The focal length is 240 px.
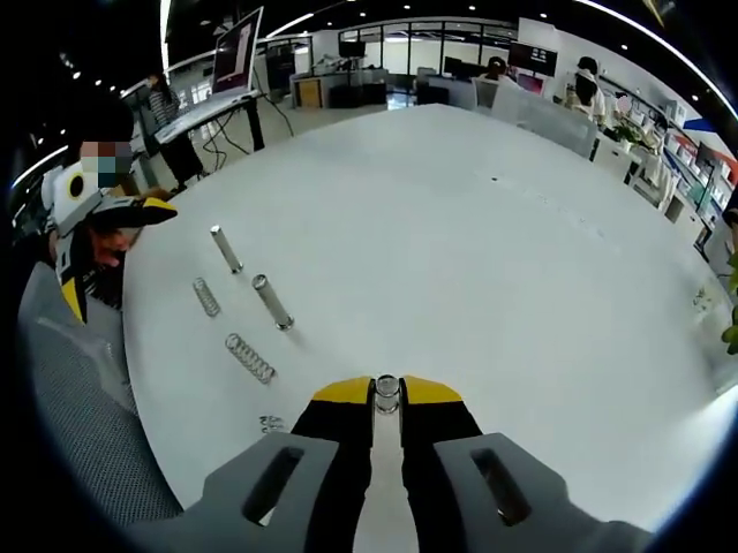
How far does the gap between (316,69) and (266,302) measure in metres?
5.022

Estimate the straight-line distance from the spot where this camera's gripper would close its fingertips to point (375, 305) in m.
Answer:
0.089

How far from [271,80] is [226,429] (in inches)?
212.21

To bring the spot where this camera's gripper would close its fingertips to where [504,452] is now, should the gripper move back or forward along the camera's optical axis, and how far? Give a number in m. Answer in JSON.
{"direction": "back", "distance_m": 0.079}

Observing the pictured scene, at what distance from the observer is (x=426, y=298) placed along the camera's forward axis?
0.211m

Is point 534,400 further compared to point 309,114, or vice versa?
point 309,114

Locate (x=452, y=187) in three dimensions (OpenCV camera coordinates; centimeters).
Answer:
(11.4, -13.2, 34.6)

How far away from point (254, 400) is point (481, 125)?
2.923 ft

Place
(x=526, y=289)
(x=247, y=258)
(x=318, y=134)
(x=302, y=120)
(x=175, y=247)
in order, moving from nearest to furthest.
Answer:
1. (x=526, y=289)
2. (x=247, y=258)
3. (x=175, y=247)
4. (x=318, y=134)
5. (x=302, y=120)

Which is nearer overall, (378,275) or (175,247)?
(378,275)

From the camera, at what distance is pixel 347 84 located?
3.260m

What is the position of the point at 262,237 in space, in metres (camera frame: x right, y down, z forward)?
(-0.143, -0.044, 0.276)

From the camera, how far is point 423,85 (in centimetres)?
305.5

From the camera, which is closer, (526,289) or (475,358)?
(475,358)

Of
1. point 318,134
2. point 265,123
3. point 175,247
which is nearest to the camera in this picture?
point 175,247

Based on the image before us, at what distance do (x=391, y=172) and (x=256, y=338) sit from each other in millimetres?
321

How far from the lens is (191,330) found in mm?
189

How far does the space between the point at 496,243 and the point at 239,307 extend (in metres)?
0.285

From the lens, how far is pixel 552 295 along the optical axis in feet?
0.679

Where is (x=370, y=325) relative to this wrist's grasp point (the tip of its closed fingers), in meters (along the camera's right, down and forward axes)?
(-0.010, -0.020, 0.070)

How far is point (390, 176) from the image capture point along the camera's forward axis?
1.209 ft

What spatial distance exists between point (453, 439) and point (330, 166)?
43.7cm

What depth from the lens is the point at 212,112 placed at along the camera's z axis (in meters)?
0.358

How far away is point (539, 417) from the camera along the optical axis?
13.1 centimetres

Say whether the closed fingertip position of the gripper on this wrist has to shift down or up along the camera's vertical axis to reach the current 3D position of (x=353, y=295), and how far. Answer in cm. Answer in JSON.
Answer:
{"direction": "up", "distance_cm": 4.2}

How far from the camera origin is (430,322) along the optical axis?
0.642 ft

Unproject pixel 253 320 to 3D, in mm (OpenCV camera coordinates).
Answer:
(-113, 43, 198)
